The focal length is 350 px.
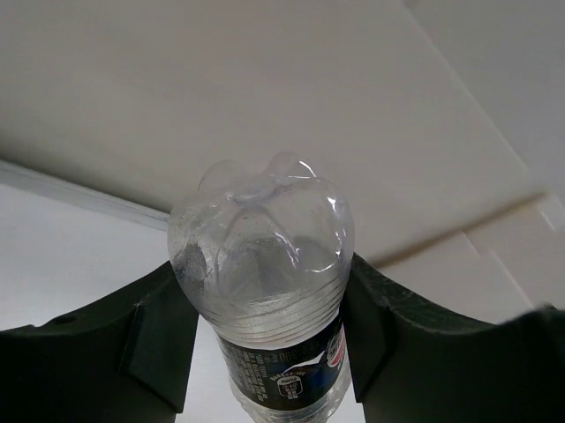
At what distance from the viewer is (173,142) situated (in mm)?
533

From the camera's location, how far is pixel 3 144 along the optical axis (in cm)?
48.6

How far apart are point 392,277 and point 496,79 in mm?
626

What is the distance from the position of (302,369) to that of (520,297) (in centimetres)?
89.0

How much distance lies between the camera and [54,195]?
1.677ft

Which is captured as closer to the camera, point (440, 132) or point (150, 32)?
point (150, 32)

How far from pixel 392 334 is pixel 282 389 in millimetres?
84

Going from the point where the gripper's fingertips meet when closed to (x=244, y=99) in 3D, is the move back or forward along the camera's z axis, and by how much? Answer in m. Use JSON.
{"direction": "forward", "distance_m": 0.339}

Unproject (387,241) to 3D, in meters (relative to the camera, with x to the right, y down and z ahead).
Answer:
(0.278, 0.069, 0.939)

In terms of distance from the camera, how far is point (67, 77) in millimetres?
422

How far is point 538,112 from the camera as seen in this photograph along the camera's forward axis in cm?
61.1

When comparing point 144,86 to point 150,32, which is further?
point 144,86

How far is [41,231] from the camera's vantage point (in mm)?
473

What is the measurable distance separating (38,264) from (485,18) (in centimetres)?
67.4

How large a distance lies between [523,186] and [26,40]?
96.3cm

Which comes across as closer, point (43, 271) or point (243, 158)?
point (43, 271)

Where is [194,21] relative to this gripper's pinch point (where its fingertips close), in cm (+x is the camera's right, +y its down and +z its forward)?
(-9.8, -24.0, 24.2)

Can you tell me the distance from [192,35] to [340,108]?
23.7 cm

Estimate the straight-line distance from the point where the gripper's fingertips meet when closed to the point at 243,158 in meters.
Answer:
0.456

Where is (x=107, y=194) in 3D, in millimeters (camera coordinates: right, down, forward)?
(-301, -38, 581)

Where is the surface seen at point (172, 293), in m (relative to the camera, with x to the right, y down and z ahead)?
(-0.034, 0.023, 0.103)

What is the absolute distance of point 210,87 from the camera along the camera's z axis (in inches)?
18.33

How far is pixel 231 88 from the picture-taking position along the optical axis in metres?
0.470

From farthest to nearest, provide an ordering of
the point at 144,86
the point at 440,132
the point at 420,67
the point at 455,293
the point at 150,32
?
1. the point at 455,293
2. the point at 440,132
3. the point at 420,67
4. the point at 144,86
5. the point at 150,32

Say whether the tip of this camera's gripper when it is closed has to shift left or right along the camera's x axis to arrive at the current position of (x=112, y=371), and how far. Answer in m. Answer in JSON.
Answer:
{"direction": "left", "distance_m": 0.028}

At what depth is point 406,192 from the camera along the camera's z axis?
2.473 ft

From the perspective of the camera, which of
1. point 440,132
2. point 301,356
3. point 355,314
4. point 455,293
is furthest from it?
point 455,293
